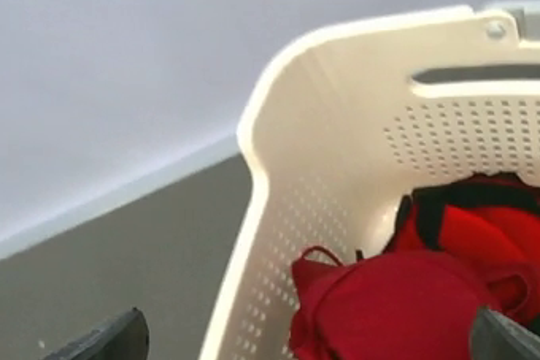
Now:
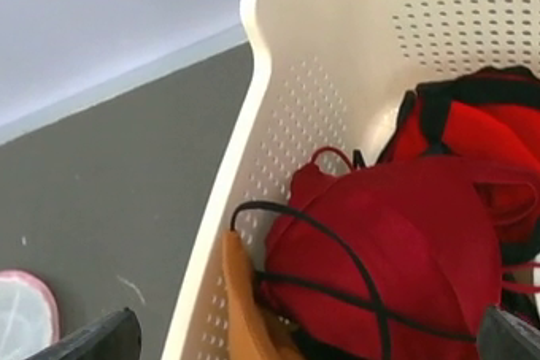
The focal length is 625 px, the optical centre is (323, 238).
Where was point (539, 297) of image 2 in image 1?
out of view
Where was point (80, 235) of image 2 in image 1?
hidden
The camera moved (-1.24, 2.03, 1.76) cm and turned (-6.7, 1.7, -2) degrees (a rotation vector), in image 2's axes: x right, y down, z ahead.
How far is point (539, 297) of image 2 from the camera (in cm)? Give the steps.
Match in image 1: out of view, so can't triangulate
Estimated depth ≈ 34.4 cm
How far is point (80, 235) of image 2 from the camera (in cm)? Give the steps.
Match in image 1: hidden, so can't triangulate
Estimated depth ≈ 56.0 cm
